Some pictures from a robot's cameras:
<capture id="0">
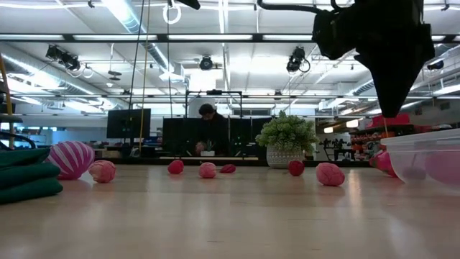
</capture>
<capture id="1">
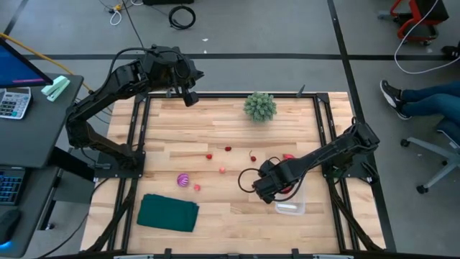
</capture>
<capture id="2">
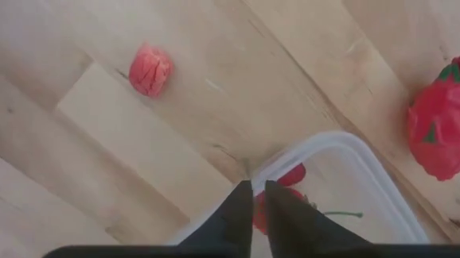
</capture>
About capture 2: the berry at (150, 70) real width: 1 inch
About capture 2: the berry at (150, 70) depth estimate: 6 inches
